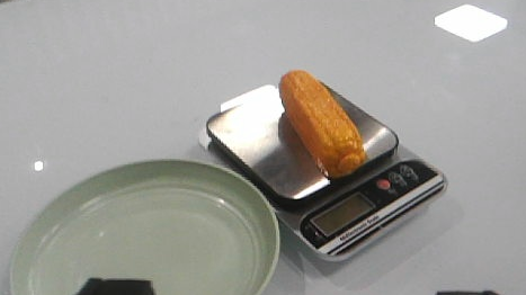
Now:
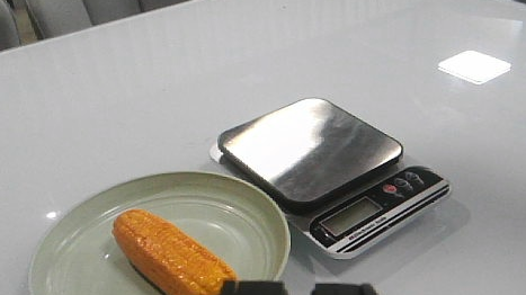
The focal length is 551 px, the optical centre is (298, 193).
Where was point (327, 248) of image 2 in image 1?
[317, 249]
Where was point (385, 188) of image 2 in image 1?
[379, 183]
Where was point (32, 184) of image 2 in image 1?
[12, 165]
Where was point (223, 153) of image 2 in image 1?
[212, 140]
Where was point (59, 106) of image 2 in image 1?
[39, 76]
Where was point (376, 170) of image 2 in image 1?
[370, 164]
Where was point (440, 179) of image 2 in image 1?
[435, 174]
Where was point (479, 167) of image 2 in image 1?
[475, 158]
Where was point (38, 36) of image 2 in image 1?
out of view
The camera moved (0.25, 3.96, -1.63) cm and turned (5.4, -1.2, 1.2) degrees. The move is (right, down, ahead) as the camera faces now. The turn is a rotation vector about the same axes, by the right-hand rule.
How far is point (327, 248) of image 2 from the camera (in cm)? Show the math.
In image 1: (317, 249)
Lens distortion: small
Corrected for the turn = (317, 249) rotated by (-5.4, 1.2, -1.2) degrees = (331, 302)
Shift in y = 302 - 248 = 54 px
Pixels from centre = 302 - 193 = 109 px
Depth = (focal length * move down - pixels from centre * move ahead) / shift = (551 * 3.96 - 109 * (-1.63)) / 54 = (2181.96 - (-177.67)) / 54 = 2359.63 / 54 = 43.7 cm
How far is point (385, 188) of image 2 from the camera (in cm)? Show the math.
In image 1: (379, 183)
Lens distortion: small
Corrected for the turn = (379, 183) rotated by (-5.4, 1.2, -1.2) degrees = (391, 233)
Shift in y = 233 - 188 = 45 px
Pixels from centre = 233 - 193 = 40 px
Depth = (focal length * move down - pixels from centre * move ahead) / shift = (551 * 3.96 - 40 * (-1.63)) / 45 = (2181.96 - (-65.2)) / 45 = 2247.16 / 45 = 49.9 cm
